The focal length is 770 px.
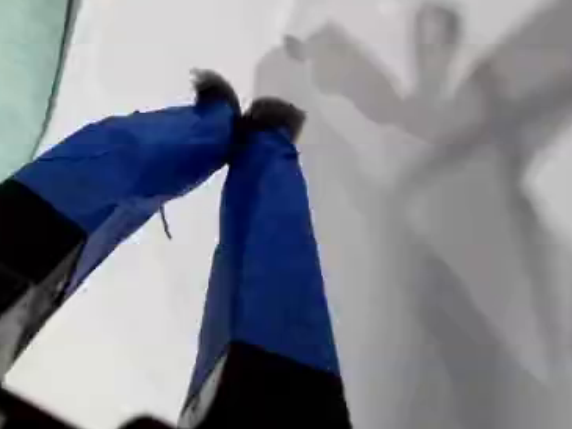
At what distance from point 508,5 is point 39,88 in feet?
0.518

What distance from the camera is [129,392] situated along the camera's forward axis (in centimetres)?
24.9

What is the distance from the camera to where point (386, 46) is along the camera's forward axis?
0.168m

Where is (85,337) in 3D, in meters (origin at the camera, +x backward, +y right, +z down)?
(-0.262, -0.069, 0.042)

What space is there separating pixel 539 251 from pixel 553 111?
0.089 ft

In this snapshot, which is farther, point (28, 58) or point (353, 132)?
point (28, 58)

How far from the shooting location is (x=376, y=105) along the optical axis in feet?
0.565

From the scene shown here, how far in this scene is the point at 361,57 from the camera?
173 mm

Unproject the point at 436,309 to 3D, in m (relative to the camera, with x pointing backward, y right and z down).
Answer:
(-0.171, 0.033, 0.021)

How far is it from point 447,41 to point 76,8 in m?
0.130

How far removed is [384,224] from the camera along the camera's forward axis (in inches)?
6.94

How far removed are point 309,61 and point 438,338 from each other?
0.070 meters

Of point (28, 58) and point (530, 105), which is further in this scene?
point (28, 58)

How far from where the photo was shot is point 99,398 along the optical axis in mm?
261

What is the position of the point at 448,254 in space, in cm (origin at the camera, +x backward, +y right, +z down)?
(-16.7, 3.5, 0.8)

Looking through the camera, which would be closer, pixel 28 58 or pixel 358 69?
pixel 358 69

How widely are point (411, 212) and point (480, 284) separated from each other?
2.1 cm

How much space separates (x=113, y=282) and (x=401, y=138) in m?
0.119

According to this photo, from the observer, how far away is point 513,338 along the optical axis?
0.161m

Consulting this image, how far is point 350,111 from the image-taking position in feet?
0.581

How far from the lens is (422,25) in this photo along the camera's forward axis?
6.39 inches
